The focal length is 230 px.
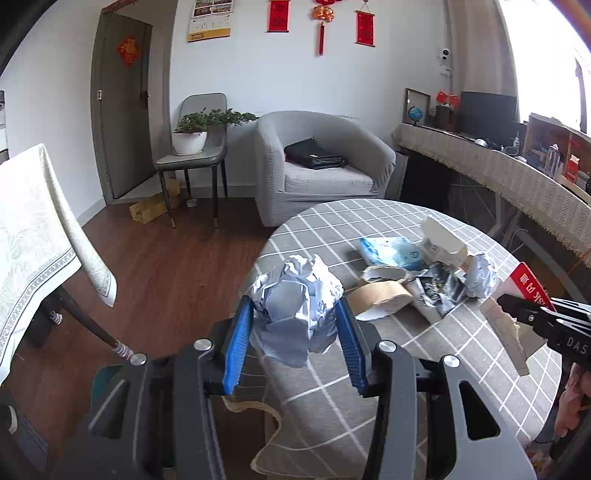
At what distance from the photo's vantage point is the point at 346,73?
1.236m

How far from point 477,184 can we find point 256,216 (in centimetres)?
157.1

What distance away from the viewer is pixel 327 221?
1.141 feet

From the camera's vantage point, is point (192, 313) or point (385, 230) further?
point (192, 313)

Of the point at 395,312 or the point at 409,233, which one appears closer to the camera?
the point at 395,312

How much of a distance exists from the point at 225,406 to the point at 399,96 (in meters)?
2.053

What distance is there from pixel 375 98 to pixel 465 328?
1.698m

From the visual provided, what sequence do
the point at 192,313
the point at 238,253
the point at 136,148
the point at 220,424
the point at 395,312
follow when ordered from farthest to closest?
the point at 136,148, the point at 238,253, the point at 192,313, the point at 220,424, the point at 395,312

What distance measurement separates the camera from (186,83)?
46.72 inches

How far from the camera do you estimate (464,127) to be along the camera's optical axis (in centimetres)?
119.9

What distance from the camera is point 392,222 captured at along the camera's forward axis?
368 millimetres

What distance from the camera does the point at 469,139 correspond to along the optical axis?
0.894 meters

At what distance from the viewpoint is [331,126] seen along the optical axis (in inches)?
52.67

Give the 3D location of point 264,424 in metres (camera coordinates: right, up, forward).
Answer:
(-0.081, -0.498, 0.478)

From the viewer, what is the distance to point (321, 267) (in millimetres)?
120

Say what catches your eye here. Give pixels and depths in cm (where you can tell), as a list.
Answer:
- round grey checked table (455, 363): 5.8 cm
- long draped counter (517, 185)
- grey armchair (321, 174): 109.6 cm
- potted plant (192, 148): 117.6 cm
- pale cloth (33, 229)
- crumpled paper ball (296, 299): 10.6 cm

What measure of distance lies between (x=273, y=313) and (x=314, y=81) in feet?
5.417

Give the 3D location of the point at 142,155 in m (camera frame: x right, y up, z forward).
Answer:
(-1.746, 1.032, 2.045)
